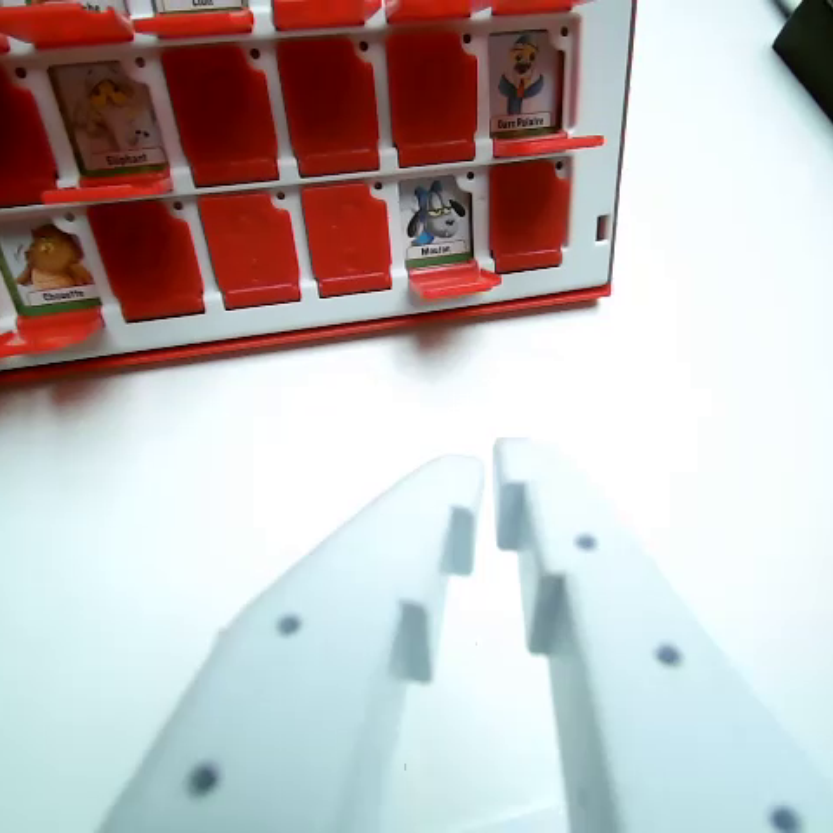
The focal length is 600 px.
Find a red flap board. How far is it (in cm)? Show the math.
Location: (217, 94)
Opposite edges: (178, 121), (270, 105)
Span in pixels = sqrt((270 - 178)**2 + (121 - 105)**2) = 93 px
Actual span ~ 2.7 cm
Distance = focal length * actual span / span in pixels = 600 * 2.7 / 93 = 17.4 cm
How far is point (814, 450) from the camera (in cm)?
22.2
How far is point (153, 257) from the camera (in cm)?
19.1
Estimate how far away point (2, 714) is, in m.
0.17
